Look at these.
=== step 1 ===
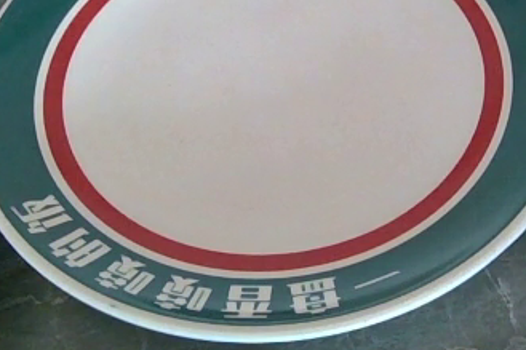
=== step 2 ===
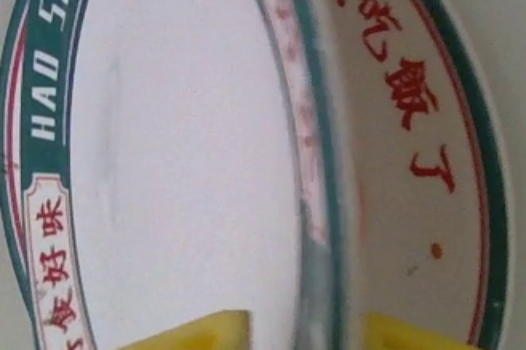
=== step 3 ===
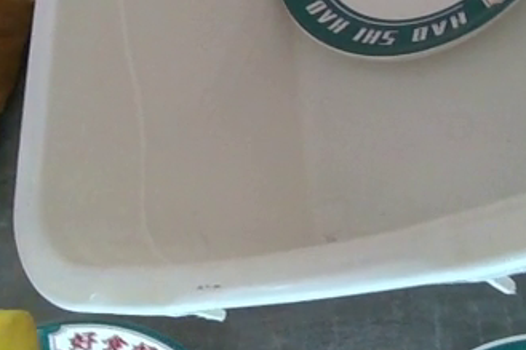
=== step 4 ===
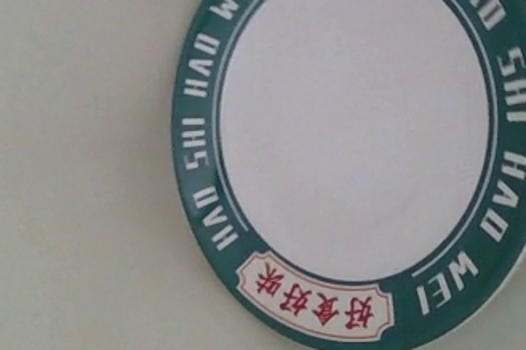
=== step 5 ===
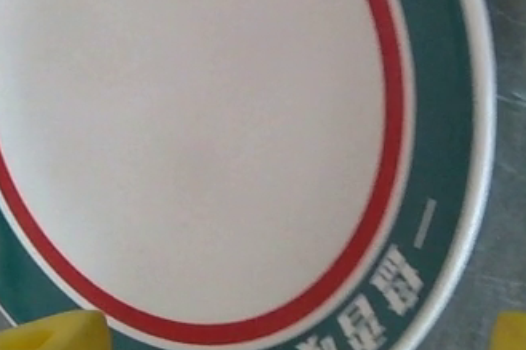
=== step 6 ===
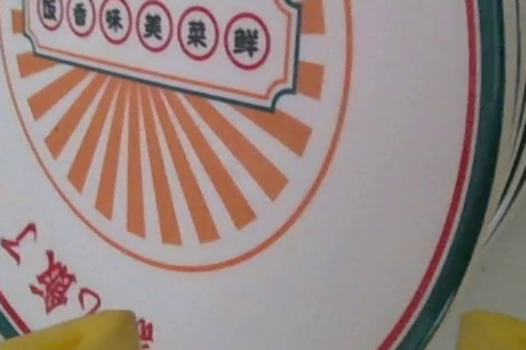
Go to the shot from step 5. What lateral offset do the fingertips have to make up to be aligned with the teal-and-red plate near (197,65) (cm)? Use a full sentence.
The TCP must translate sideways to align with the teal-and-red plate near (197,65), by 3 centimetres left.
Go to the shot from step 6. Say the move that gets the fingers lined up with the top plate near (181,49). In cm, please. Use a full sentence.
The planar move that aligns the end effector with the top plate near (181,49) is 3 centimetres left and 2 centimetres up.
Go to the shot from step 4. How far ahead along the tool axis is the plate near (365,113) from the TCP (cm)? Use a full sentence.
The forward distance from the fingertips along the approach axis to the plate near (365,113) is 15 centimetres.
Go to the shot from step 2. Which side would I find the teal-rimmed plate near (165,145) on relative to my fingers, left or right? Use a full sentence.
In the photo, the teal-rimmed plate near (165,145) is found to the left of the gripper.
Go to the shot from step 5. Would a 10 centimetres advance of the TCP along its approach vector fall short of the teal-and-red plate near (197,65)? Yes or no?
no
